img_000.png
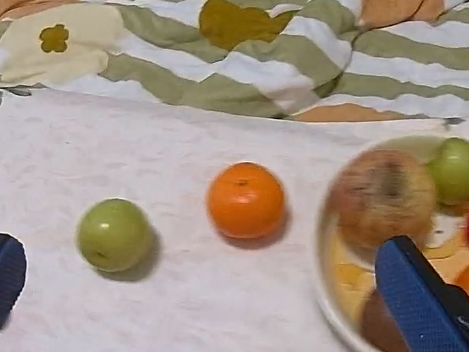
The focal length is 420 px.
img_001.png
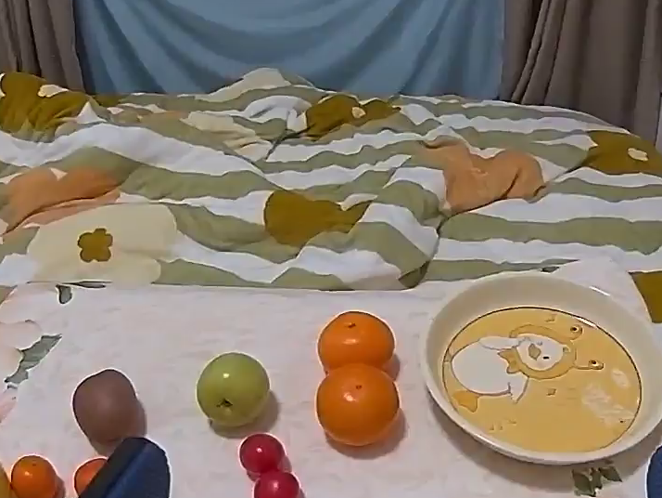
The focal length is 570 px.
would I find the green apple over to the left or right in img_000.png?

left

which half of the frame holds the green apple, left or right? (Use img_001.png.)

left

